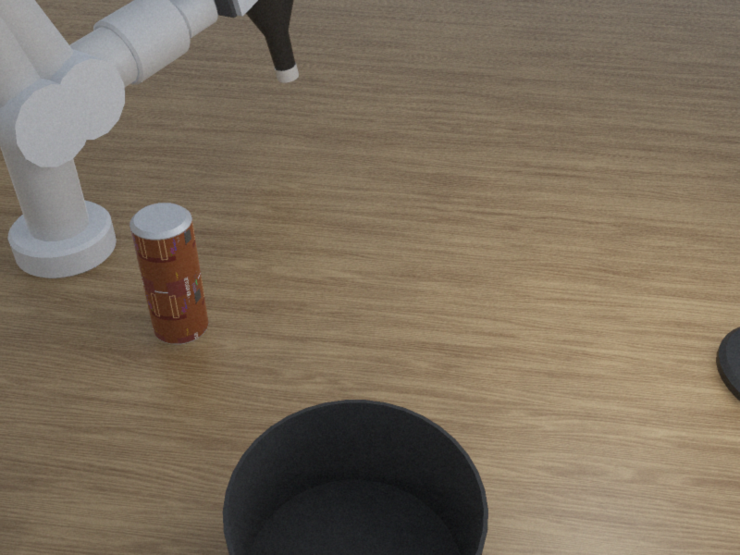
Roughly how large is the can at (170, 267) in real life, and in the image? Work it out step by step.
Real size: about 13.8 cm
Edges: (156, 203), (187, 342)
Apparent size = sqrt((187 - 156)^2 + (342 - 203)^2) = 142 px
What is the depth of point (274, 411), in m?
0.653
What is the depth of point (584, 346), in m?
0.724
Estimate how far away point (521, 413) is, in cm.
65.7
